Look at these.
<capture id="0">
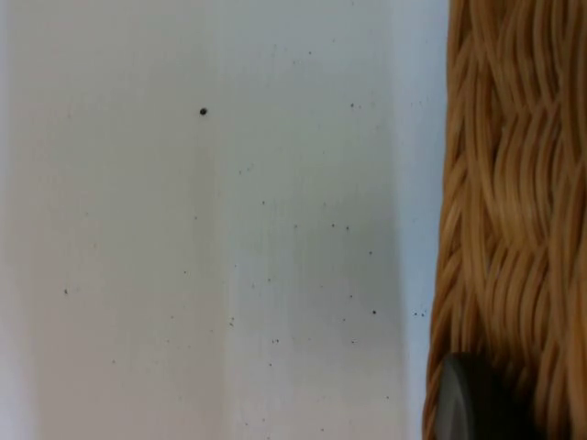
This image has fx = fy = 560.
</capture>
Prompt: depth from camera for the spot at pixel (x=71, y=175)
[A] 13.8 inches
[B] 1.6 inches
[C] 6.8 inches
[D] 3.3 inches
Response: [C] 6.8 inches

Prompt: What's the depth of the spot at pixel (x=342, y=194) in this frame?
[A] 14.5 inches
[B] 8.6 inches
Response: [B] 8.6 inches

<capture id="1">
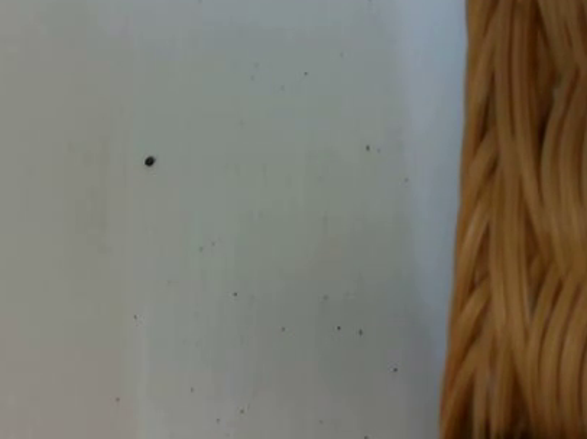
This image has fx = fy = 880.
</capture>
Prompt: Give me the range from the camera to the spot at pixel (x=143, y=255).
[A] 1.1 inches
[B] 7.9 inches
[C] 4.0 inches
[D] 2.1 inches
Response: [B] 7.9 inches

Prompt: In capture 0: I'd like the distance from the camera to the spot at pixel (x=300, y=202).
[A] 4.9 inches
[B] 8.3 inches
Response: [B] 8.3 inches

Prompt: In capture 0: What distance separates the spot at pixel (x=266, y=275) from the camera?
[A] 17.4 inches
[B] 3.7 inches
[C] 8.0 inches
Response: [C] 8.0 inches

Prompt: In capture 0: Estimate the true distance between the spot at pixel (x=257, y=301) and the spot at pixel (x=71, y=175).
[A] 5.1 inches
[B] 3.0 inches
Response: [B] 3.0 inches

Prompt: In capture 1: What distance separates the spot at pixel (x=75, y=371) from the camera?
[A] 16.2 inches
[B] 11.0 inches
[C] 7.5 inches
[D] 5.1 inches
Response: [C] 7.5 inches

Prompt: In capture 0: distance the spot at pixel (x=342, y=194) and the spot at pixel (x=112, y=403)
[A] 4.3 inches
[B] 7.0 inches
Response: [A] 4.3 inches

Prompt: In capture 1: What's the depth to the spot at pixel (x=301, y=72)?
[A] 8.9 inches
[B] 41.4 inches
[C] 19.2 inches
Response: [A] 8.9 inches

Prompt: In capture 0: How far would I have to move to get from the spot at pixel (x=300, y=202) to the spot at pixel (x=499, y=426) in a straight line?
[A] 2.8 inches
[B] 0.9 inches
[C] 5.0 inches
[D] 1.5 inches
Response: [C] 5.0 inches

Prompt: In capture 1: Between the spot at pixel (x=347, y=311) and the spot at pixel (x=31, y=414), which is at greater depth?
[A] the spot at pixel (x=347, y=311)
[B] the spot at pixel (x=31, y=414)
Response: [A] the spot at pixel (x=347, y=311)

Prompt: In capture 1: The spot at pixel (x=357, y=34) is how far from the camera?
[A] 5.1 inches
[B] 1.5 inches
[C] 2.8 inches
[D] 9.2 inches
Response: [D] 9.2 inches

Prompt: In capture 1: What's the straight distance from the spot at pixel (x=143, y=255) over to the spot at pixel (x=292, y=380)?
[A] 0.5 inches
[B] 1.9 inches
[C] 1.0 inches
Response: [B] 1.9 inches

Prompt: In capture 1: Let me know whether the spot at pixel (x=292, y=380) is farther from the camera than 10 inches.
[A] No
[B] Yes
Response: [A] No

